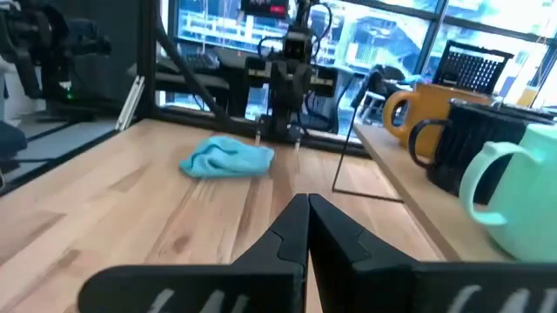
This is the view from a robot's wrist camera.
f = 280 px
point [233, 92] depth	113 centimetres.
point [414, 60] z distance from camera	356 centimetres.
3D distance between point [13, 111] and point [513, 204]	298 centimetres.
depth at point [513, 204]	20 centimetres.
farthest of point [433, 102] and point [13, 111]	Point [13, 111].
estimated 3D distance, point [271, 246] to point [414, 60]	407 centimetres.
